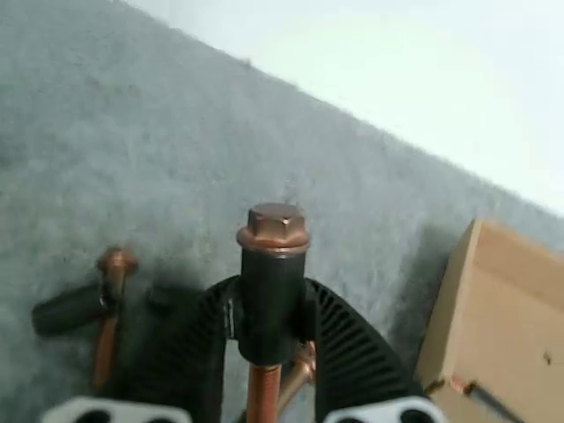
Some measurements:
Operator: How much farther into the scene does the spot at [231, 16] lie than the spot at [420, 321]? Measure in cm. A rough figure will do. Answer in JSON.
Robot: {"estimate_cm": 19}
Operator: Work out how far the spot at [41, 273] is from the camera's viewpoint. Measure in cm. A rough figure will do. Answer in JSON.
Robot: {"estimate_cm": 21}
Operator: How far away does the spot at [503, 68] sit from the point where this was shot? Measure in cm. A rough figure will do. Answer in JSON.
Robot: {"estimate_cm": 37}
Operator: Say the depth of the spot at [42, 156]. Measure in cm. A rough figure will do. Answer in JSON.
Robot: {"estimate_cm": 27}
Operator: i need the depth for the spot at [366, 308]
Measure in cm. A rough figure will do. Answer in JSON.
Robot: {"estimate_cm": 25}
